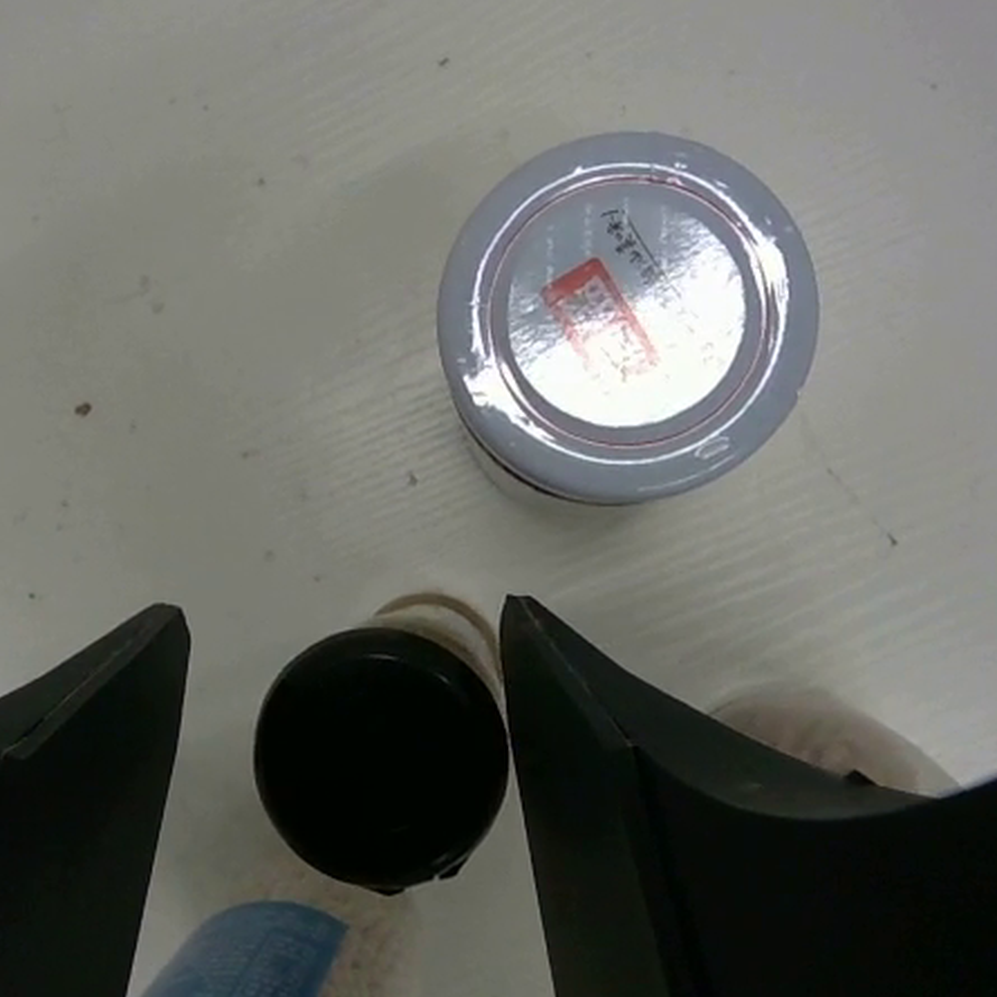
I'm curious how wide the round cap at column 628, row 310 is. (Unit: inches) Tell me briefly.

Around 2.4 in, I'd say.

what is distance of the round cap at column 628, row 310 to the camera
(Unit: inches) Tell me briefly.

Estimated at 5.7 in.

